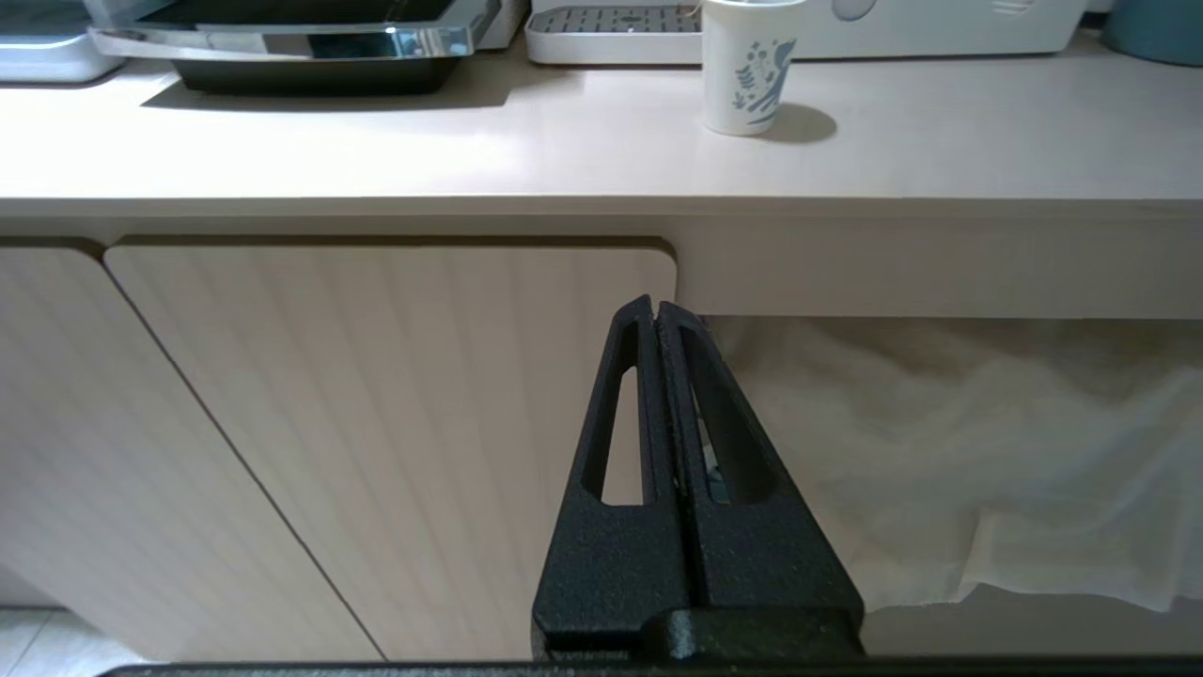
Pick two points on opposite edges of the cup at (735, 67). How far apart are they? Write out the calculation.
Real size ≈ 5.7 cm
Edges: (703, 67), (788, 67)
Size in pixels = 788 - 703 = 85 px
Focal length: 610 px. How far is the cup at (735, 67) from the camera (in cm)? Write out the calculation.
Distance from the camera = focal length * real size / size in pixels = 610 * 5.7 / 85 = 40.9 cm
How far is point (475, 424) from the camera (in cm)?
54.1
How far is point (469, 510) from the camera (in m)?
0.64
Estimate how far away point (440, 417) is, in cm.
53.6
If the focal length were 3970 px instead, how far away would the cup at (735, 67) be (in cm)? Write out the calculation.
Distance from the camera = focal length * real size / size in pixels = 3970 * 5.7 / 85 = 266.2 cm
